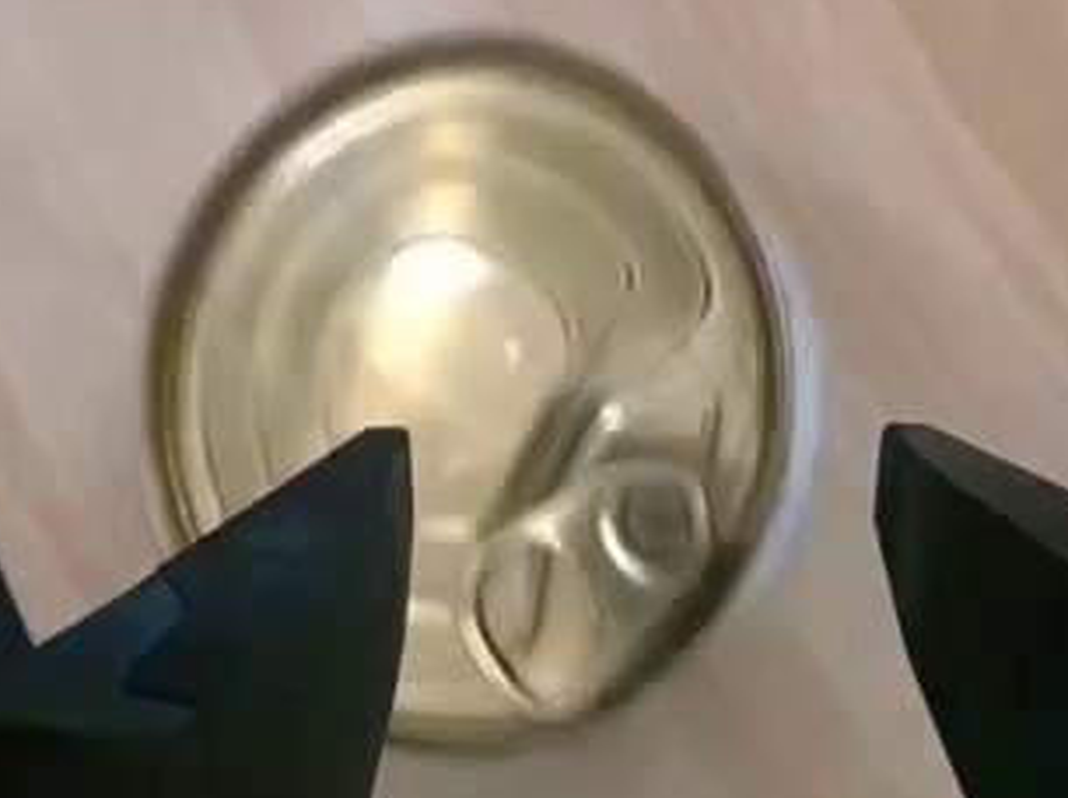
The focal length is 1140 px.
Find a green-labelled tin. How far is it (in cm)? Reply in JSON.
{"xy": [460, 404], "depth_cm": 13.6}
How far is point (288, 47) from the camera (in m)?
0.201
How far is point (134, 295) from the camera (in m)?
0.206
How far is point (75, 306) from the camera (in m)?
0.210
